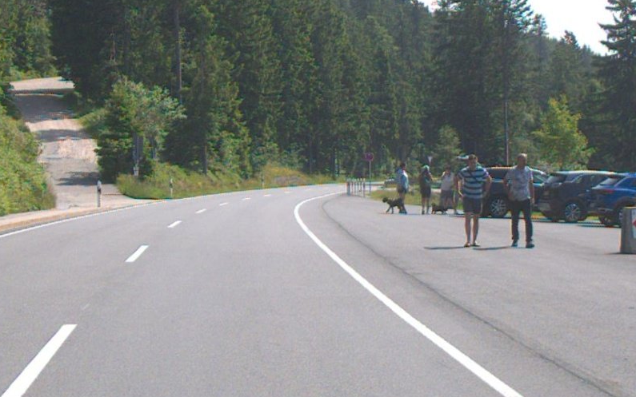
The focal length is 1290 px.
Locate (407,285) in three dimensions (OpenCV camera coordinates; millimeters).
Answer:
(1141, 1064, 16762)

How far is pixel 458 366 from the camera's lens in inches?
398

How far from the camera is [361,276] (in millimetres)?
18030

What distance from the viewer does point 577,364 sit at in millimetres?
10331

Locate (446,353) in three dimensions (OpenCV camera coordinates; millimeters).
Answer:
(1039, 1208, 10726)

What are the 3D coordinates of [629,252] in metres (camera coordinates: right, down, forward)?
(5.49, 0.92, 23.54)

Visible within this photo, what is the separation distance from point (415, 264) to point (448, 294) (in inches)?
181

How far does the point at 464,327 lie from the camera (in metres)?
12.6

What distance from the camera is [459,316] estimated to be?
44.2 feet

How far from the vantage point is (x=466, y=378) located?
31.7ft

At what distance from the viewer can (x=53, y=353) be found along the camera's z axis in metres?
10.4

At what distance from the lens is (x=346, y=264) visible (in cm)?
2023

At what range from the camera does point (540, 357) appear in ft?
35.2
